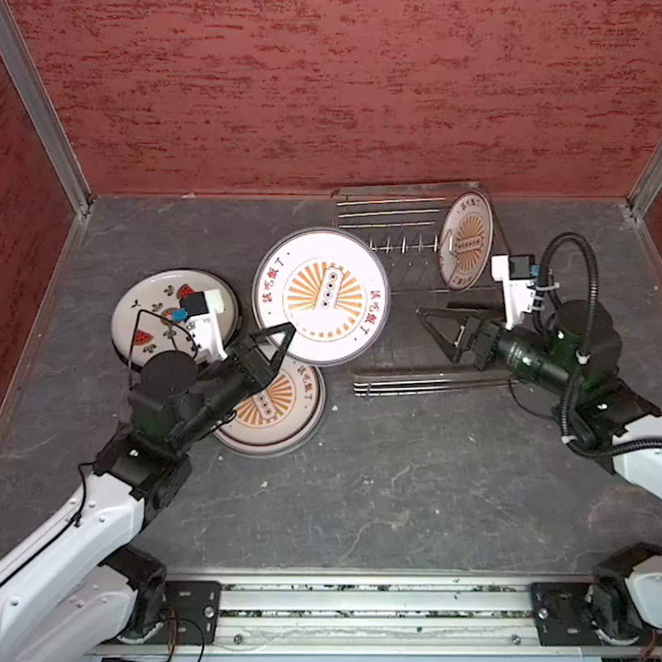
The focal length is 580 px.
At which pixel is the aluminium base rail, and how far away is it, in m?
(256, 616), 0.763 m
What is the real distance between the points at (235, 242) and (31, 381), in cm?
43.7
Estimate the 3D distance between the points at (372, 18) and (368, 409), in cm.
63.9
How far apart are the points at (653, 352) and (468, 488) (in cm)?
43.3
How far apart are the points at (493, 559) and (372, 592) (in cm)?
17.2
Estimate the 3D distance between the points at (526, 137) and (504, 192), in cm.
15.5
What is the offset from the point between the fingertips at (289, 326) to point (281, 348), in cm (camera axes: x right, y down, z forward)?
-0.9, 2.4, -3.0
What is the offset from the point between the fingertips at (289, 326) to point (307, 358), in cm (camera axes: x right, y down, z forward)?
2.4, 3.8, -1.8
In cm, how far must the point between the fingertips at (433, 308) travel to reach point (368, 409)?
25.1
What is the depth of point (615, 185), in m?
1.273
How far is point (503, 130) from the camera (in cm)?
114.2
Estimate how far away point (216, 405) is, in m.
0.670
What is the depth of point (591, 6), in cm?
95.4
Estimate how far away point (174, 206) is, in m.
1.243
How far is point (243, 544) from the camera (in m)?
0.812
